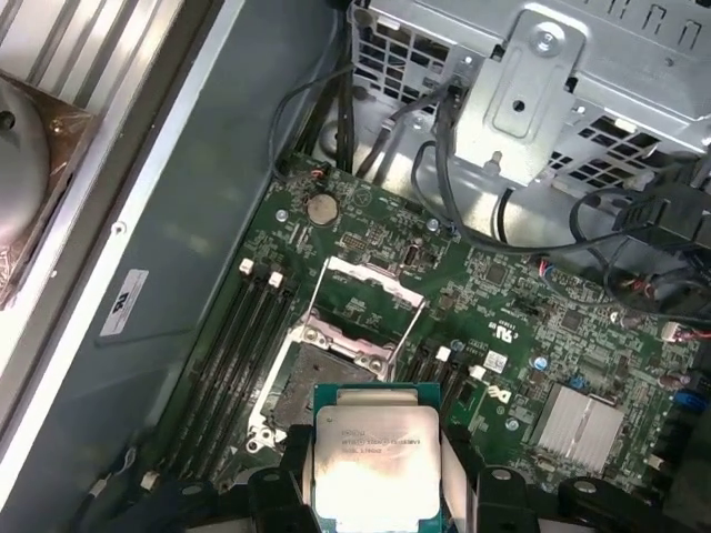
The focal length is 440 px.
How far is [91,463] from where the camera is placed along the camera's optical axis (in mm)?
229

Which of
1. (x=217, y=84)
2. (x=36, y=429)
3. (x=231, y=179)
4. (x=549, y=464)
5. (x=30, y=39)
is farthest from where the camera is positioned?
(x=30, y=39)

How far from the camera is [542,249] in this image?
0.927ft

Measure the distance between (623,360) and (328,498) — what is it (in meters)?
0.23

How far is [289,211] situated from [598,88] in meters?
0.19

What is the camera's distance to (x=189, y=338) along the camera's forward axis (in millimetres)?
279

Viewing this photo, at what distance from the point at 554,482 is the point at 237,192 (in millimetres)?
271

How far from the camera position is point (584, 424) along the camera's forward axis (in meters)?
0.28

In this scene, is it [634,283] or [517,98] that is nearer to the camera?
[517,98]

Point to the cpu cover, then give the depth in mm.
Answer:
(344, 340), 282 mm

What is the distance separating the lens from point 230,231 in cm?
27.2

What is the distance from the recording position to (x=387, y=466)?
0.496ft

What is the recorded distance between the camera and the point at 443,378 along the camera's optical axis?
11.14 inches

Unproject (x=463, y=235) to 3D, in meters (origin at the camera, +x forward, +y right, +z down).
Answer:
(0.275, 0.069, -0.022)

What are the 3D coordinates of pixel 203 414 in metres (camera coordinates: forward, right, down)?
(0.288, -0.098, 0.094)

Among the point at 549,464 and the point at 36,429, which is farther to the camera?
the point at 549,464

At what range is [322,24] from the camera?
0.871ft

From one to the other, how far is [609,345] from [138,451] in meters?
0.31
